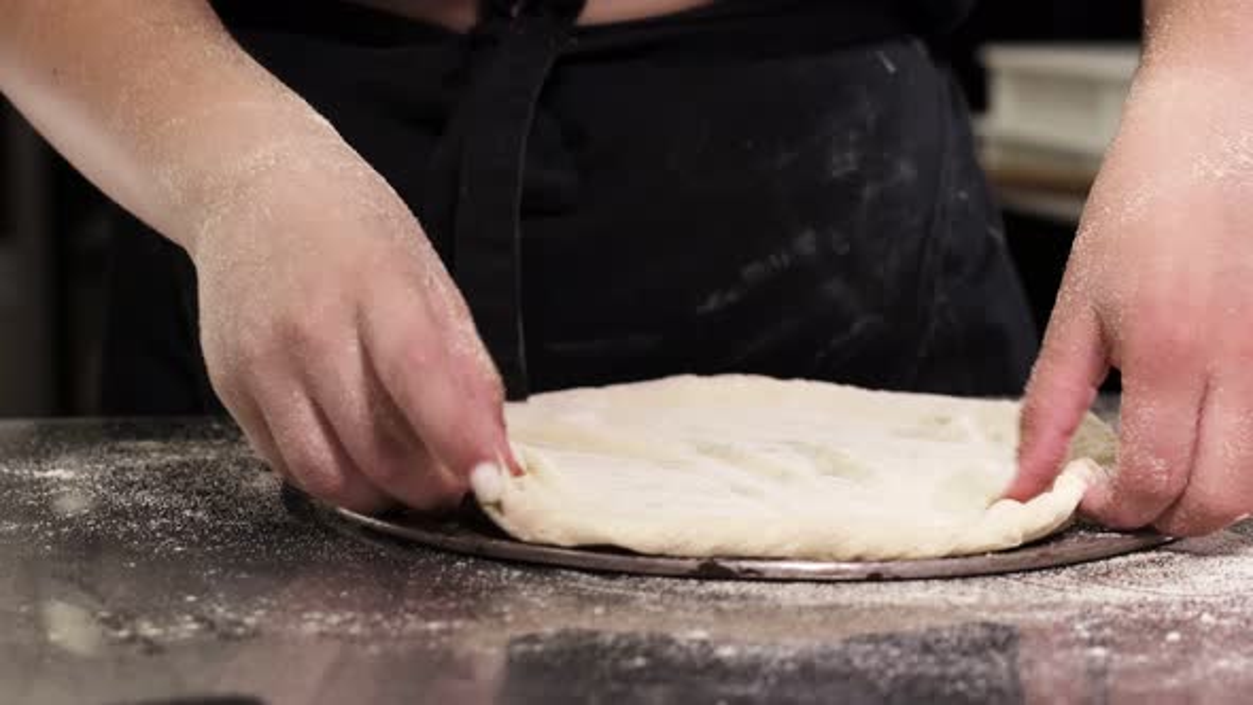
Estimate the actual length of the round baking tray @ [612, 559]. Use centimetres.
It's about 31 centimetres long.
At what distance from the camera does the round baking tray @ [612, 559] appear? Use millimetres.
972 millimetres or so.
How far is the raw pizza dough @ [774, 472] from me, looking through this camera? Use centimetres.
I'd estimate 108 centimetres.
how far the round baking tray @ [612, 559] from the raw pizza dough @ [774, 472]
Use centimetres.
Roughly 12 centimetres in a straight line.
